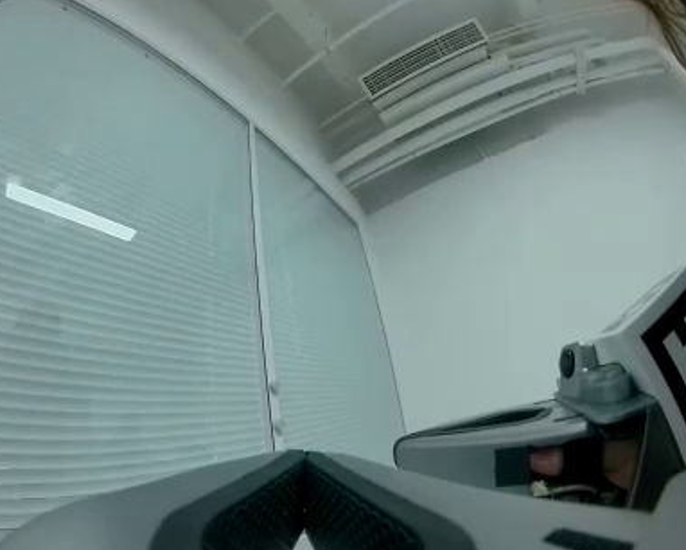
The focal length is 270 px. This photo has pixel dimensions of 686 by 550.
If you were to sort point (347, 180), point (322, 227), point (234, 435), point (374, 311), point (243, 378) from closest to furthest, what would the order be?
point (234, 435) < point (243, 378) < point (322, 227) < point (374, 311) < point (347, 180)

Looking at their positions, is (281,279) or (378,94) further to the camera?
(378,94)

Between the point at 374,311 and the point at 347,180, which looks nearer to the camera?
the point at 374,311

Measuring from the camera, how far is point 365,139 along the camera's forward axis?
211.6 cm

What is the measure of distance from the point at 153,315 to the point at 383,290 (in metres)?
1.56

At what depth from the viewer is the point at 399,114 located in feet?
5.86

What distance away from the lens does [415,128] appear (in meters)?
1.82

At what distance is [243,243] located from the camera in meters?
0.79

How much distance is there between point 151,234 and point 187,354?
0.28 meters

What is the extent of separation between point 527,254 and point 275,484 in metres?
1.96

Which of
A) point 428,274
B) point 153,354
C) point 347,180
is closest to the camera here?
point 153,354

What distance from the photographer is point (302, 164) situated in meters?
1.47

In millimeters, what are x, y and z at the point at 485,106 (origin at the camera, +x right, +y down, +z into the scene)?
(1024, -1214, 1762)

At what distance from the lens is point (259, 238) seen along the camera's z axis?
0.86 m

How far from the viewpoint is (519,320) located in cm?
146.6

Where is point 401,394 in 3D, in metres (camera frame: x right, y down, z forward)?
(0.368, 0.708, 1.527)

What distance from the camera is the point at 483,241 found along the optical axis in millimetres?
1770

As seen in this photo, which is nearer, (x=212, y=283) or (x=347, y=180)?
(x=212, y=283)

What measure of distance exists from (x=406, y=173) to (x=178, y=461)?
2.45m

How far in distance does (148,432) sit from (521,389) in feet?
5.53

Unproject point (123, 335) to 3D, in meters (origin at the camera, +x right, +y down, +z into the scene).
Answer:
(-0.385, 0.093, 0.376)

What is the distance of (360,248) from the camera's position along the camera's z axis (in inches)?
71.74

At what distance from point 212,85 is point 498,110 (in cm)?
183.3
